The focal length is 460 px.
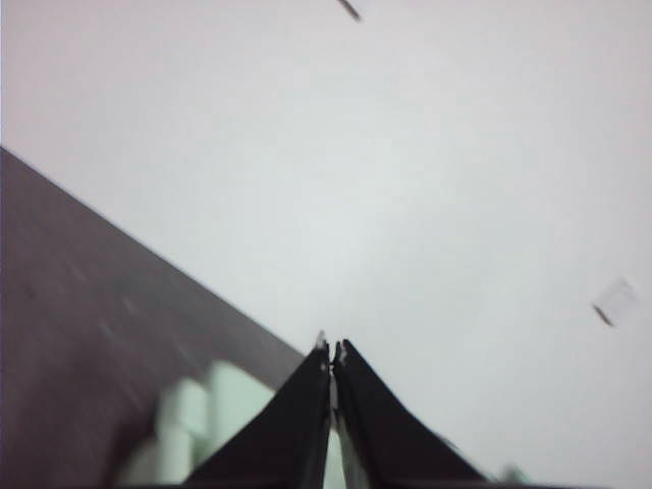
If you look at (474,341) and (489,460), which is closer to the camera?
(474,341)

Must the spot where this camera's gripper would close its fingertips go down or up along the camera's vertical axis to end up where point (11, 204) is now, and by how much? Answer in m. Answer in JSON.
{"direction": "up", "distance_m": 0.075}

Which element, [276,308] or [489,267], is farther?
[489,267]

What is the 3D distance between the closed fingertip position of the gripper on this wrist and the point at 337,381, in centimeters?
1.9

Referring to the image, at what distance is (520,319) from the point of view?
936 millimetres

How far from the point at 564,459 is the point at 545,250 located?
589 millimetres

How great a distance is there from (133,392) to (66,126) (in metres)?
0.396

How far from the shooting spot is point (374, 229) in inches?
31.03

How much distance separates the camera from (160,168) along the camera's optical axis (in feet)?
2.191

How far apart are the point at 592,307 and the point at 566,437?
354 mm

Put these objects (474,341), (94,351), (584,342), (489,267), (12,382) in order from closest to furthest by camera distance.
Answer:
(12,382)
(94,351)
(489,267)
(474,341)
(584,342)

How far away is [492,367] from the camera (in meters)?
0.966

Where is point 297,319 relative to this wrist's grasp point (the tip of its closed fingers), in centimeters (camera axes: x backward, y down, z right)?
(-69.4, 10.2, -6.4)

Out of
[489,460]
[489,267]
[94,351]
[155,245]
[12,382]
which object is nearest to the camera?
[12,382]

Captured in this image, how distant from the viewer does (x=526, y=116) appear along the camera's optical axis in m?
0.784

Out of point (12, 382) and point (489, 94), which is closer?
point (12, 382)

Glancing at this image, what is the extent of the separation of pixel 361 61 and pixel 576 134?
0.413 meters

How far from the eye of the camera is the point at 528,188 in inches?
32.73

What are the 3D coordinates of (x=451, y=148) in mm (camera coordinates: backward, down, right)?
(-772, -162, 196)

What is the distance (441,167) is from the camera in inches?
30.66

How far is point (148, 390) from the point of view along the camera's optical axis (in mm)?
433

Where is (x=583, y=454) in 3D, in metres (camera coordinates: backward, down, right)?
(-1.140, 0.515, 0.612)

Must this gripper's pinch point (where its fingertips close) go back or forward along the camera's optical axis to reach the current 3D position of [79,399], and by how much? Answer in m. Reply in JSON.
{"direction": "forward", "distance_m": 0.238}

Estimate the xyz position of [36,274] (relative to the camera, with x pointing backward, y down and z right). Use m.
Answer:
(-0.447, 0.028, -0.286)

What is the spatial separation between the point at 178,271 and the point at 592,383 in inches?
36.65

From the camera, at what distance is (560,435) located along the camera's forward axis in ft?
3.590

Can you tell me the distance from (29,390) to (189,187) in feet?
1.326
